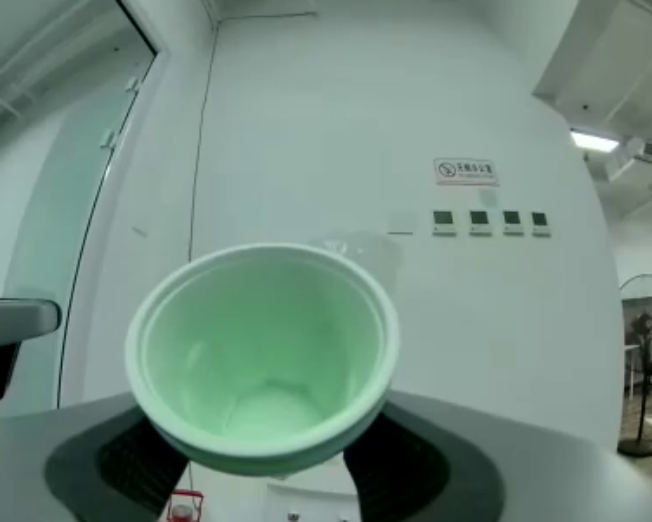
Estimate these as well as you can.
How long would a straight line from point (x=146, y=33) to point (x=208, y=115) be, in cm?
Approximately 56.3 cm.
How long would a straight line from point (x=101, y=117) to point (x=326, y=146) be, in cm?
Approximately 110.2 cm.
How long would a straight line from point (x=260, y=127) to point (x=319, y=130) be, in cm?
Approximately 27.7 cm.
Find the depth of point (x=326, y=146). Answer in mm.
Maybe 1062 mm.
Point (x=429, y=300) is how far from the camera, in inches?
That's 34.6 in.
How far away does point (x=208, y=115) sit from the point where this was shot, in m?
1.146 m or so.
